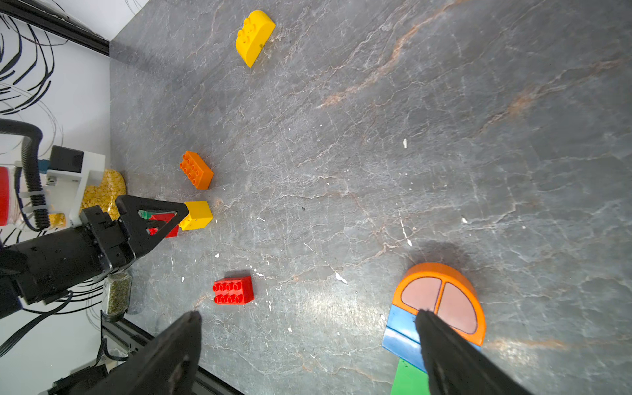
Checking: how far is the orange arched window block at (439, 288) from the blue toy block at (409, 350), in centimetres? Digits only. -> 5.6
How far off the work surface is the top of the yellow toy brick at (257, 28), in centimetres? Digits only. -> 2.1
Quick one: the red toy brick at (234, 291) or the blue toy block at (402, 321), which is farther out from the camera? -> red toy brick
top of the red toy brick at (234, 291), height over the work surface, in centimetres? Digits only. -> 2.4
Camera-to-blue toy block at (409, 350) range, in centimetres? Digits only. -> 18.3
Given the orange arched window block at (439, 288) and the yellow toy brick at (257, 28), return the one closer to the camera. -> orange arched window block
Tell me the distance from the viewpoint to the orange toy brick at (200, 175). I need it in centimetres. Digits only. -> 35.9
